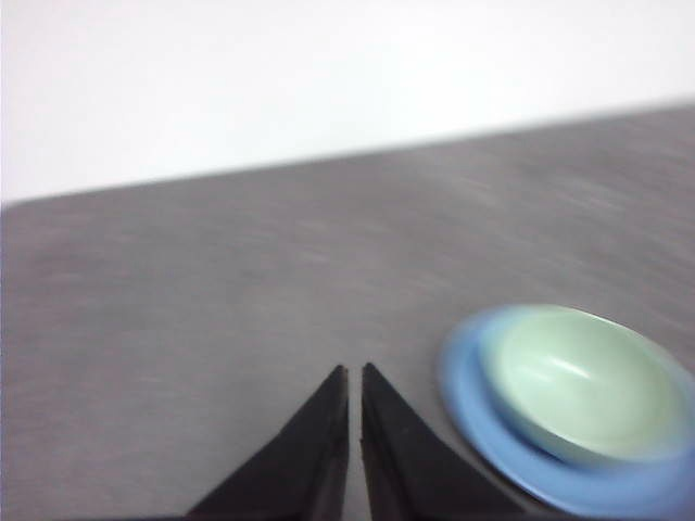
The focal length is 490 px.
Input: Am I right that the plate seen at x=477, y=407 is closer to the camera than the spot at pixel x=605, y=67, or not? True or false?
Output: true
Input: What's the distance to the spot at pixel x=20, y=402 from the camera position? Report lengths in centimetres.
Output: around 43.7 centimetres
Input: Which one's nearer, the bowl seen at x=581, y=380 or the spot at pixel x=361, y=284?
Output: the bowl seen at x=581, y=380
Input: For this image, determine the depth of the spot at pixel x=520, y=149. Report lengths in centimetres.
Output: around 84.6 centimetres
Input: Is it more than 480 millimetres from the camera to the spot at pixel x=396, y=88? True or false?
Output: true
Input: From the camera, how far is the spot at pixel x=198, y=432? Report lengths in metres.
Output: around 0.409 metres
